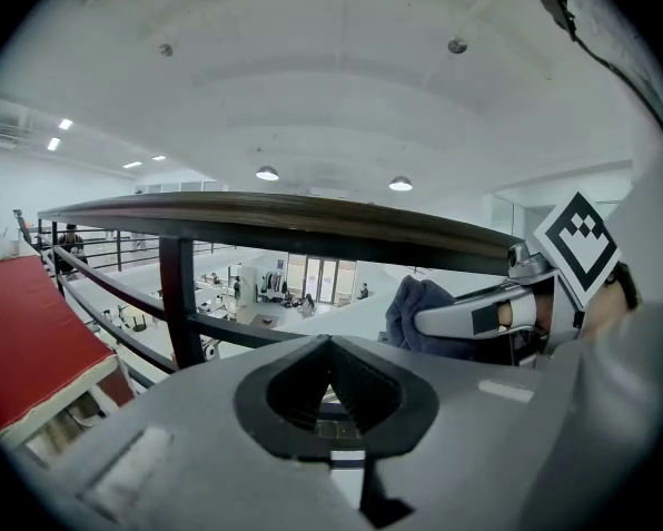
Please identify which of the surface at (x=401, y=123) and the surface at (x=340, y=145) is nearest the camera.
surface at (x=401, y=123)
Please identify which of the surface at (x=209, y=141) and the surface at (x=255, y=284) is nearest the camera.
surface at (x=209, y=141)
Does the gap between the lens and the surface at (x=224, y=129) exceed 5 m? Yes or no?
No.
Where along the depth axis is the surface at (x=218, y=130), counting from the camera? (in meters) Leave out the unit.
2.71
How far back from the lens is the surface at (x=466, y=156)? (in meters) Leave out the unit.
2.45
Find the real distance, not the image one, between the surface at (x=401, y=123) and the surface at (x=224, y=129). (in meters) Leave out the unit.
3.96
